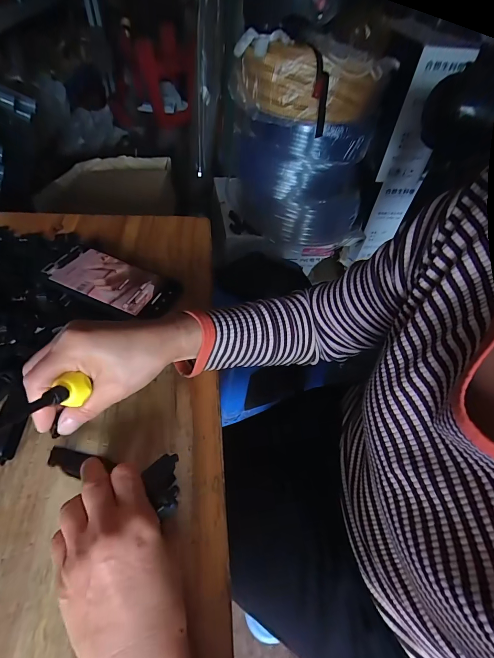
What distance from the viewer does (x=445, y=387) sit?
0.209m

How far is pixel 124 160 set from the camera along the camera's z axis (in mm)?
1093

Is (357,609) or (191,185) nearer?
(357,609)

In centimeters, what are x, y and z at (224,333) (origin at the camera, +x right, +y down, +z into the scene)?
(-2.1, 0.5, 30.3)

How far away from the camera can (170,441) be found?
0.303m

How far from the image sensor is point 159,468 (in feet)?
0.856

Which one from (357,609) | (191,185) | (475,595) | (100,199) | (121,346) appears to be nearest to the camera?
(475,595)

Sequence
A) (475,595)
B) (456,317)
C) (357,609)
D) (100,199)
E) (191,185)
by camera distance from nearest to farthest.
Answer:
(475,595) → (456,317) → (357,609) → (100,199) → (191,185)

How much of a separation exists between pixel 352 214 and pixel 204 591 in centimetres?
90.8

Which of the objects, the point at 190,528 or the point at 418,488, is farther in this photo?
the point at 190,528

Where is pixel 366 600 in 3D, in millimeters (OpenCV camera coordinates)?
(113, 257, 309)

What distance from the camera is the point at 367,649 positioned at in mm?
289

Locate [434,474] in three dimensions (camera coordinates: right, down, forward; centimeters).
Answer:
(12.0, 9.3, 20.8)

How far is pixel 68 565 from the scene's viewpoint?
19.5cm

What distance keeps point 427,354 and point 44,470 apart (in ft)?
1.043

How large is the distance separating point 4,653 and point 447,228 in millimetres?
401

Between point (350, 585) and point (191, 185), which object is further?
point (191, 185)

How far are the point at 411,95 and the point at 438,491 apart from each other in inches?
33.56

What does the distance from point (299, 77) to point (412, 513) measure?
78.8cm

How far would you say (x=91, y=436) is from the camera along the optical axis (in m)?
0.301

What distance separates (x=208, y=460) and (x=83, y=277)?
272 millimetres

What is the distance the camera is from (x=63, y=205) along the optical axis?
959mm

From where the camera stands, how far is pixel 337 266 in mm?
1090
